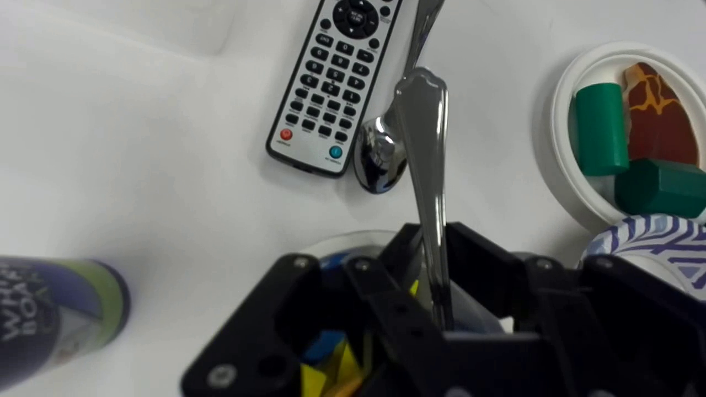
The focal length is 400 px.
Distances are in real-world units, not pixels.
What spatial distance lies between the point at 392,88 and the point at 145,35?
16.1cm

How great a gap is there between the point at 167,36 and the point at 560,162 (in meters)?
0.271

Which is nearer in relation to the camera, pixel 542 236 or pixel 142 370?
pixel 142 370

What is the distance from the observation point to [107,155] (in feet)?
0.778

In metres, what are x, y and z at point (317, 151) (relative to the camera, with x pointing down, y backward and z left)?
(-0.029, -0.241, 0.023)

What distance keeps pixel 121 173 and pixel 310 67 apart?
0.420 ft

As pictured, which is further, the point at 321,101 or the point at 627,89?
the point at 627,89

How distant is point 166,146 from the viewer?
244 millimetres

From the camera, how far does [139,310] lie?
22.7cm

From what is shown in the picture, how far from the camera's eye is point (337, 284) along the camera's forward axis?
0.122 meters

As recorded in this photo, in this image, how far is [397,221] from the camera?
0.264 m

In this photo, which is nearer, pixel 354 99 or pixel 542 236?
pixel 354 99

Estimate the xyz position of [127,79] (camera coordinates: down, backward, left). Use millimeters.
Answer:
(-73, -246, 139)

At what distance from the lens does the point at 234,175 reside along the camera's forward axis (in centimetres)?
24.9

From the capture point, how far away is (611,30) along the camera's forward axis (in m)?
0.324

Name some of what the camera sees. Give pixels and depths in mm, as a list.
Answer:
- silver fork [424, 121]: 156 mm

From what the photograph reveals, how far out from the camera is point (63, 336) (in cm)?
16.1

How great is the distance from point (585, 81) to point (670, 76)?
74 millimetres
